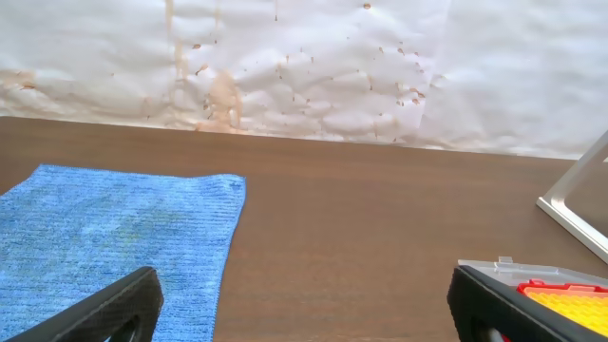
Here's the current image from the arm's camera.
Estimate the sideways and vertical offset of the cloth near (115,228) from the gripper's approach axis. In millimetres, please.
It's 216 mm to the left and 135 mm down.
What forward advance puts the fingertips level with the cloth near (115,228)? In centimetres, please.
Roughly 19.3 cm ahead of the tips.
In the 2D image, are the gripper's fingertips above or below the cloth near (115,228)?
The gripper's fingertips appear below the cloth near (115,228) in the 2D image.
